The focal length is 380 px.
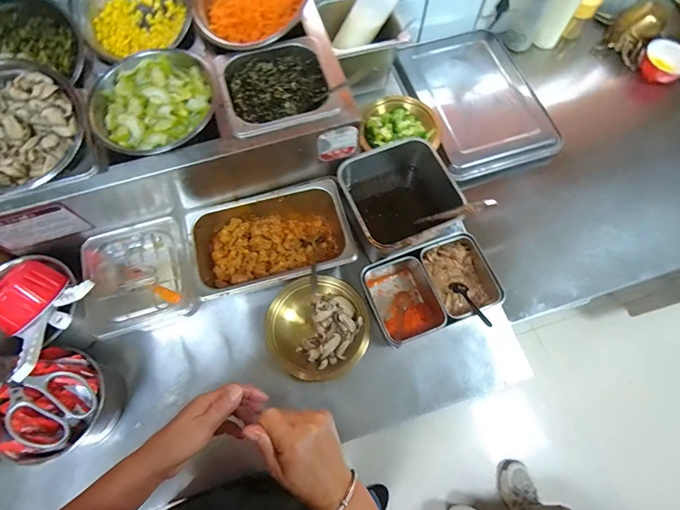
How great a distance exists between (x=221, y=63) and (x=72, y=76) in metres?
0.23

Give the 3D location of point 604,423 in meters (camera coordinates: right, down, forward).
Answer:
(1.021, 0.649, 1.459)

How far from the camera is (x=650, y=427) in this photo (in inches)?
55.71

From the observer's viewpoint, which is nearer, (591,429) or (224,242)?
(224,242)

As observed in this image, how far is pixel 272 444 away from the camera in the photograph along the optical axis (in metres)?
0.37

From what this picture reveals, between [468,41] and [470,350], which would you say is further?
[468,41]

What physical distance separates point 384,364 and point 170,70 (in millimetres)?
596

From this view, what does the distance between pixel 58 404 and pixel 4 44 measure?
55.0cm

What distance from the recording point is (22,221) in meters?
0.55

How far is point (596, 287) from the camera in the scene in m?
0.75

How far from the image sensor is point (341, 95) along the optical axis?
0.57m

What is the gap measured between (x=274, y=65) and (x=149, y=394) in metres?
0.58

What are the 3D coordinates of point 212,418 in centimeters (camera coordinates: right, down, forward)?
(-13.9, 17.9, 42.4)

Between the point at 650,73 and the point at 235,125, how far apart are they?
101.3 centimetres

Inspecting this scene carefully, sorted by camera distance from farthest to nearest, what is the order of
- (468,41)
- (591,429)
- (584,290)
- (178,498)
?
1. (591,429)
2. (468,41)
3. (584,290)
4. (178,498)

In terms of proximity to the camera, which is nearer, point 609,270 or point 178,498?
point 178,498

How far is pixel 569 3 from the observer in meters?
0.86

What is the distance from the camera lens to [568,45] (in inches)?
39.30

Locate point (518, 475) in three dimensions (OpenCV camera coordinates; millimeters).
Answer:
(565, 695, 1202)

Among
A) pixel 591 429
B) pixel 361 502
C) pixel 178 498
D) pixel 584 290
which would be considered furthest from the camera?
pixel 591 429

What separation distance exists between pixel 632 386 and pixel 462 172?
51.64 inches

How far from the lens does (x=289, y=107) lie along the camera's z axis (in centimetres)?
64.3

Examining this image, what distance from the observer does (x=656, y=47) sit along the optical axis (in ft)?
2.95
